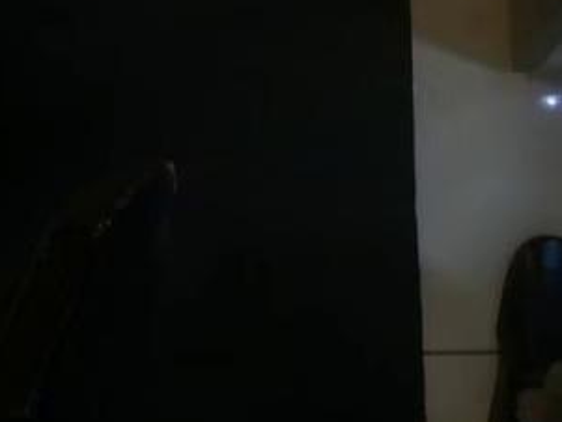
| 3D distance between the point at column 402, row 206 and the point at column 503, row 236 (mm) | 95 |
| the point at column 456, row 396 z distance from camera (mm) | 680 |
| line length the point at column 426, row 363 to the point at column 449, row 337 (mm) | 31 |
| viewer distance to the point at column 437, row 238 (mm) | 680 |
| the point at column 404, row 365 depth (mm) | 685 |
